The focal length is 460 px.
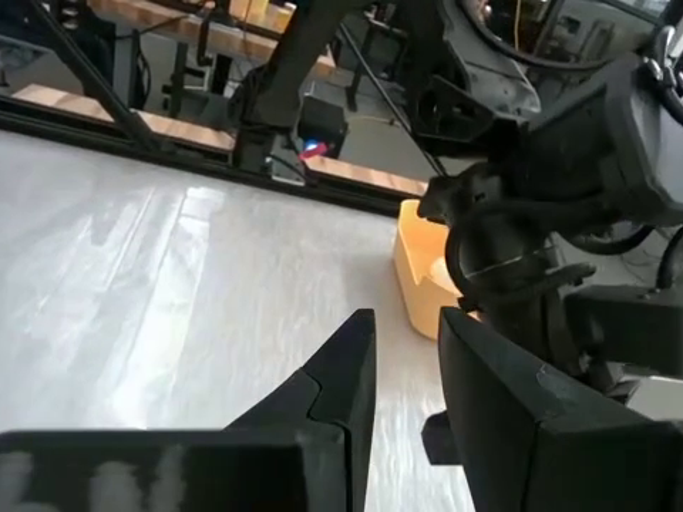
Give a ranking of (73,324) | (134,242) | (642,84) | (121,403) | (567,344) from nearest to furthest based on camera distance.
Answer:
(642,84) → (567,344) → (121,403) → (73,324) → (134,242)

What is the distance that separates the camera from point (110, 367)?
379 mm

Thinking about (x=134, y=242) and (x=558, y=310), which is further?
(x=134, y=242)

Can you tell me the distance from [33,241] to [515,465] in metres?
0.525

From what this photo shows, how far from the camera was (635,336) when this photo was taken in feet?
0.682

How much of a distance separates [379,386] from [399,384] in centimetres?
2.2

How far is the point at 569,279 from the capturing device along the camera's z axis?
0.227 meters

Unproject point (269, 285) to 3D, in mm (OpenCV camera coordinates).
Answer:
(-78, 32, 520)

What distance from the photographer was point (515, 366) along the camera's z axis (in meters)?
0.075

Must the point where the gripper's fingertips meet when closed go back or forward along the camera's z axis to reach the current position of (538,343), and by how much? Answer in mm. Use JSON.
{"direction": "forward", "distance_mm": 118}

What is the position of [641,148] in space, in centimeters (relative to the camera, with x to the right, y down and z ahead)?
(11.7, -4.2, 17.2)

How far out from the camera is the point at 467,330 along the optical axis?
0.093m

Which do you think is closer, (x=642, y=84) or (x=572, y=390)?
(x=572, y=390)

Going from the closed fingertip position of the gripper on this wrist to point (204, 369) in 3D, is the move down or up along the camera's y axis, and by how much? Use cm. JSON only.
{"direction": "down", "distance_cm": 7.8}

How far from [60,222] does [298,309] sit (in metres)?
0.268

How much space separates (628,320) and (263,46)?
1.505 m

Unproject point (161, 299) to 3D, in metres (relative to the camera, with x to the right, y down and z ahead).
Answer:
(-0.172, 0.042, 0.458)

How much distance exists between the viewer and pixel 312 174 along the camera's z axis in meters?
0.747

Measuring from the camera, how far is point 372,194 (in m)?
0.758

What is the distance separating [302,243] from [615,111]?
46.1cm

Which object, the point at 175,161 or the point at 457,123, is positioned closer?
the point at 457,123

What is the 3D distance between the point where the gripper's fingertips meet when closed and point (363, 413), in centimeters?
3.9

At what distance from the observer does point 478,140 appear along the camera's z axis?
0.777 ft

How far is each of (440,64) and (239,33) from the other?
4.639 feet

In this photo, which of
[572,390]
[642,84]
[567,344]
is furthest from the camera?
[567,344]

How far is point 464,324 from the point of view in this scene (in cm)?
9.6

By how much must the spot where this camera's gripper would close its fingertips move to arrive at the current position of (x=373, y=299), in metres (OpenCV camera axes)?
(0.021, 0.034, 0.444)
